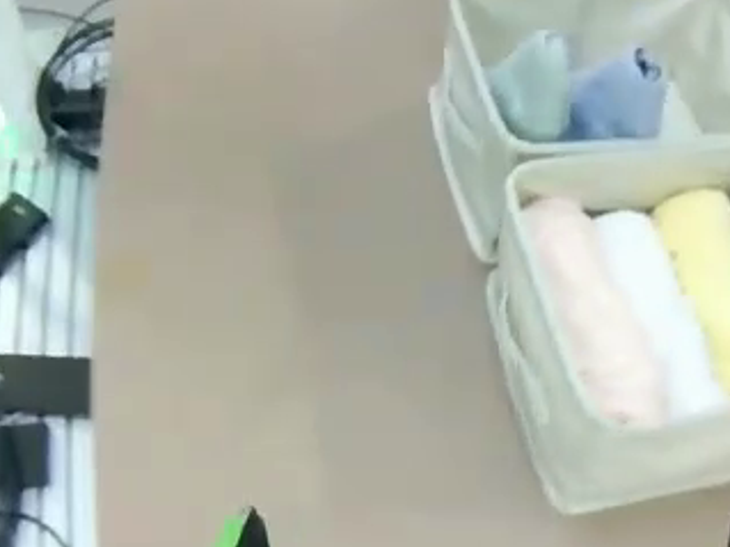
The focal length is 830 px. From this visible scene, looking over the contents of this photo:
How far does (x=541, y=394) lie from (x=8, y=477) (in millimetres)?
494

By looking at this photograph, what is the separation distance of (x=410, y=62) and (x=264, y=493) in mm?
469

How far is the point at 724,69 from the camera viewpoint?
72.7 cm

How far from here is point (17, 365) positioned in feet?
2.560

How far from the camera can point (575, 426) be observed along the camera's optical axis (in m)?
0.495

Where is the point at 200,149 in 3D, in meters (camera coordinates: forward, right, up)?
(0.764, -0.155, 0.115)

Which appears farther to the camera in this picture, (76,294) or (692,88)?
(76,294)

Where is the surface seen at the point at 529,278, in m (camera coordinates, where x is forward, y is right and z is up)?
(0.530, 0.106, -0.003)

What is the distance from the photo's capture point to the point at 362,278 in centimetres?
68.5

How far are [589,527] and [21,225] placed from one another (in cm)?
67.4

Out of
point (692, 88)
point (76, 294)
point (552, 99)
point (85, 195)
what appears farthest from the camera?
point (85, 195)

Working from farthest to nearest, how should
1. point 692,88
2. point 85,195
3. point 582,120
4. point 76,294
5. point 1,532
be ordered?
point 85,195 > point 76,294 > point 692,88 > point 1,532 > point 582,120

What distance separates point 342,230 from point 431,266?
0.084m

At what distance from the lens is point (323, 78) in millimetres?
820

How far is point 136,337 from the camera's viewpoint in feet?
2.134

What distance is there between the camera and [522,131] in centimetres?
60.4

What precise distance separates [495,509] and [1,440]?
0.467m

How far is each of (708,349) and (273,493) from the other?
332 millimetres

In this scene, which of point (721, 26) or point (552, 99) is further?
point (721, 26)

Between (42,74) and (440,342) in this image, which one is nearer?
(440,342)

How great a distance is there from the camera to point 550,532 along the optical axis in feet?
1.834

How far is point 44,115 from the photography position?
957 millimetres

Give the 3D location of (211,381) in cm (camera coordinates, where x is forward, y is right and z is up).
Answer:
(63.0, -11.9, -8.1)
